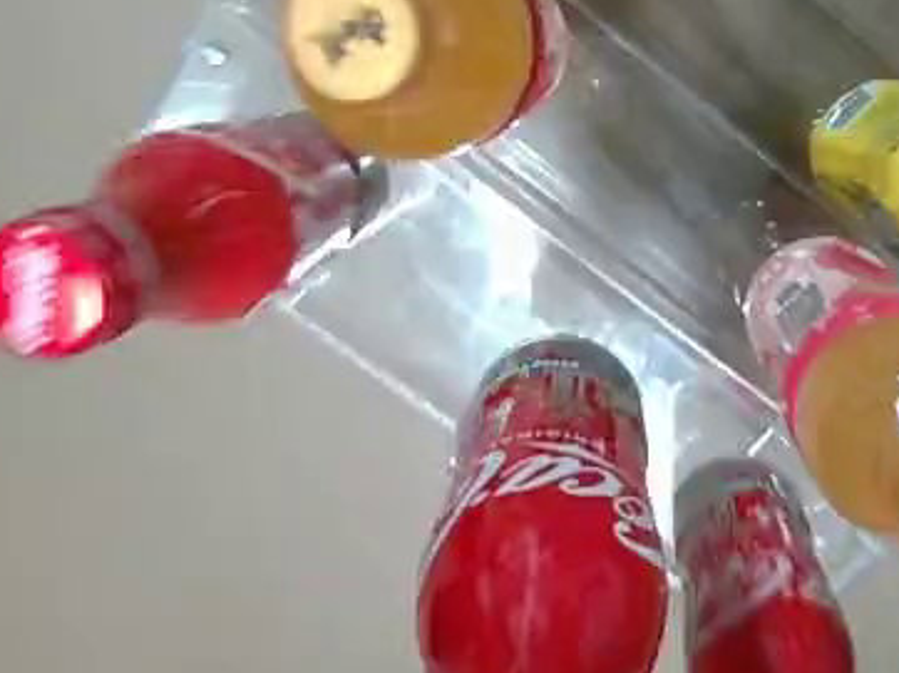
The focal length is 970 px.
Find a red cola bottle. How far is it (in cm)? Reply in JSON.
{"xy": [545, 602], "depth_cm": 16.6}
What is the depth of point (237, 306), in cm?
24.8
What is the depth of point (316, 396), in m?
0.55
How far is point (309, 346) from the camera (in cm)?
54.1
